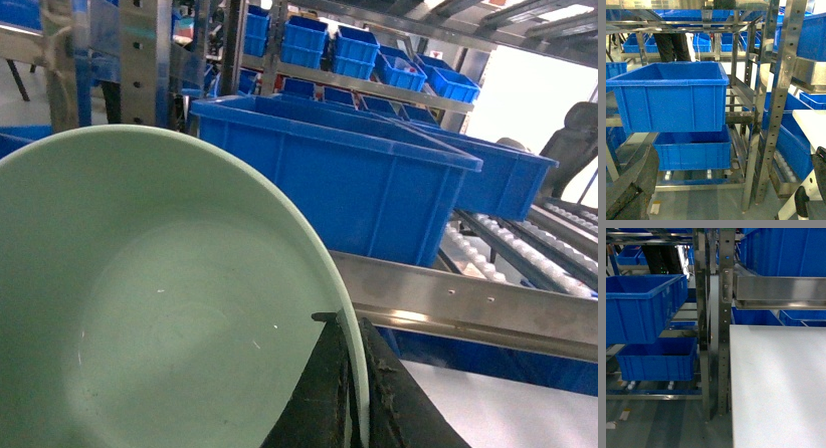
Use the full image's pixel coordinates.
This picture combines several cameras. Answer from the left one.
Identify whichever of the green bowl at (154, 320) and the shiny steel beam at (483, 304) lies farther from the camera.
The shiny steel beam
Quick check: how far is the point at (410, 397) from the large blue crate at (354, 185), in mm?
~468 millimetres
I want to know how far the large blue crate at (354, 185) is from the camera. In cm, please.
~52.8 centimetres
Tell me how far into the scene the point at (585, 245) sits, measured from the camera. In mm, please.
~942 millimetres
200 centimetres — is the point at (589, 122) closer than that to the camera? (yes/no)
Yes
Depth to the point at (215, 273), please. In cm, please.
~12.3 centimetres
